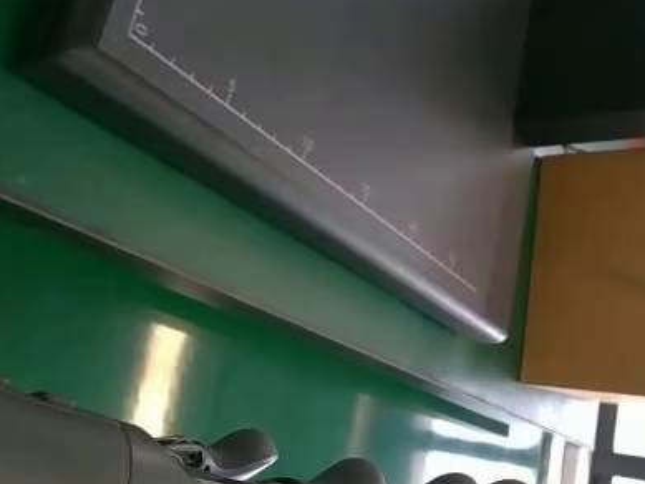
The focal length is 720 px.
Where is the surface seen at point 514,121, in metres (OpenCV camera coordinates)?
(0.138, -0.085, 0.512)

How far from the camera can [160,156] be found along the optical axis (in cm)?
29.8

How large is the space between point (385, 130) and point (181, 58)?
0.137 m

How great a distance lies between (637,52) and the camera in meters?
0.482

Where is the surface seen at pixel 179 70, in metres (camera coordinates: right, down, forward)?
(-0.052, -0.063, 0.271)

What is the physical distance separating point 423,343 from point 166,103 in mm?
270

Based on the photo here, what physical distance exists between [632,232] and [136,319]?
16.70 inches

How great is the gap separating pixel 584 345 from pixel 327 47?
1.224 ft

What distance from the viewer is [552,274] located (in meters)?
0.612

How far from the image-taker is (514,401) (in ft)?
1.970

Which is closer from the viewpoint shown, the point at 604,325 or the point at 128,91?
the point at 128,91

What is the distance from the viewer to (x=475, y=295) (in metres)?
0.463

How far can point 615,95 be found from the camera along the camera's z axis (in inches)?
19.02

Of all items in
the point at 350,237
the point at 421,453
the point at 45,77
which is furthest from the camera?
the point at 421,453

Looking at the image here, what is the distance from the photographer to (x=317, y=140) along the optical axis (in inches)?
13.14

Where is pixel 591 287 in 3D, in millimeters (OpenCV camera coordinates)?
(228, 39, 593)

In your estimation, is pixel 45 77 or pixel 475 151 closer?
pixel 45 77

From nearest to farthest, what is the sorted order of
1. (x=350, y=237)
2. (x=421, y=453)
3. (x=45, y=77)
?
(x=45, y=77), (x=350, y=237), (x=421, y=453)

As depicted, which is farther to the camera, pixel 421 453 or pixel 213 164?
pixel 421 453

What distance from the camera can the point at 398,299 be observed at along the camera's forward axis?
1.470 ft

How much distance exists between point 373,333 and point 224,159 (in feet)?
0.570

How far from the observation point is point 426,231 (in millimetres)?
413

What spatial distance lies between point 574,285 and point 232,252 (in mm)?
369
